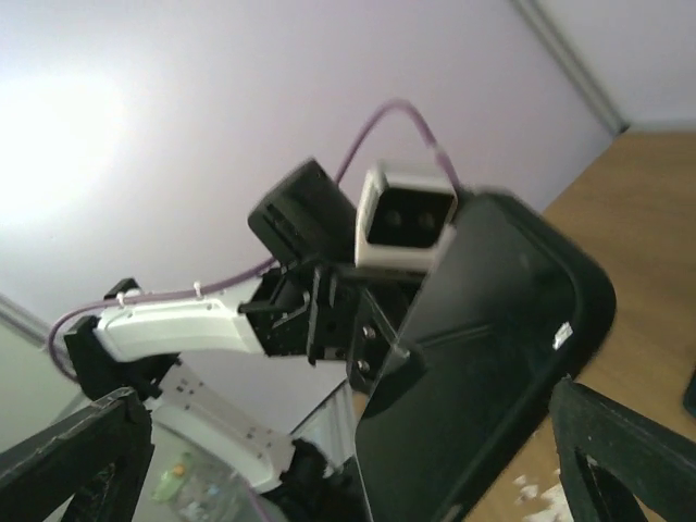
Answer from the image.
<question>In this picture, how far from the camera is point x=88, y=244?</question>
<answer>Around 0.750 metres.</answer>
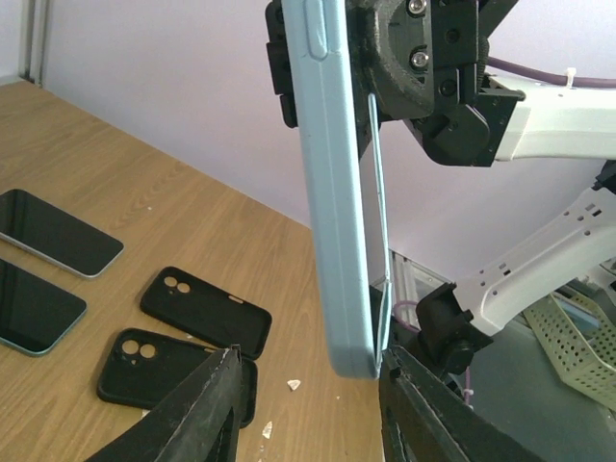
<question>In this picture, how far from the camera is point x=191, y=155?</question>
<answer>Around 0.733 metres.</answer>
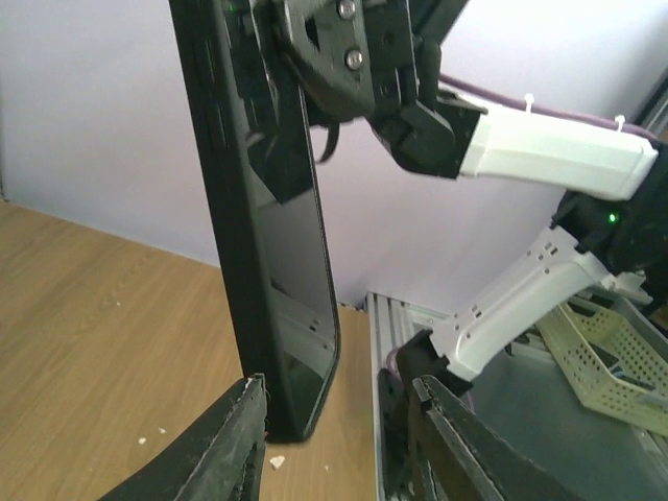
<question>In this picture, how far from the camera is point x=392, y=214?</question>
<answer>Around 0.747 metres.</answer>
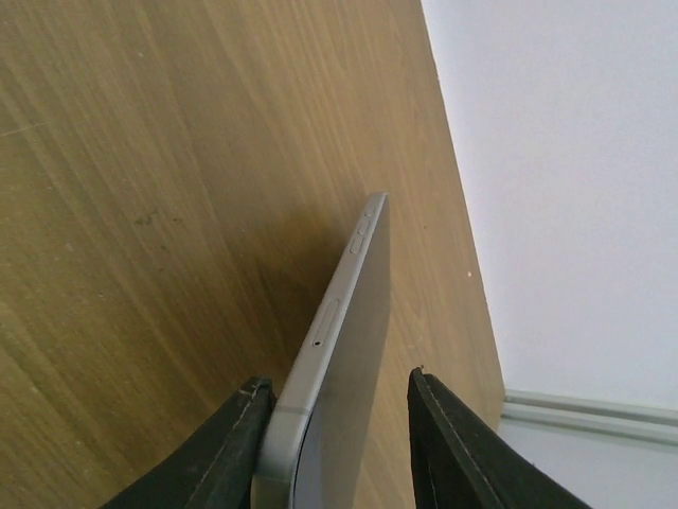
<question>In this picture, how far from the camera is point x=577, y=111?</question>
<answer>Around 0.314 metres.</answer>
